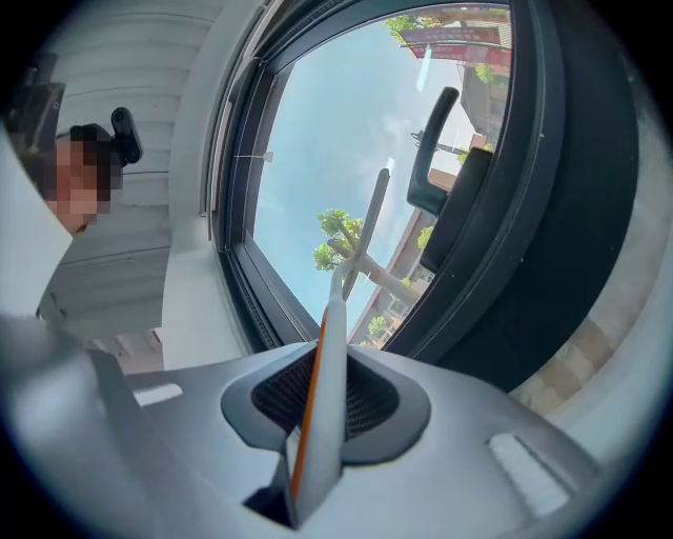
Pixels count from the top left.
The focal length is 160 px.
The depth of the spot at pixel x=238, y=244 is sixty-nine centimetres.
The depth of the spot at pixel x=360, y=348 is nine centimetres.
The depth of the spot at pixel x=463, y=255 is nine centimetres.
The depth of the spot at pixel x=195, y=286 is fifty centimetres.
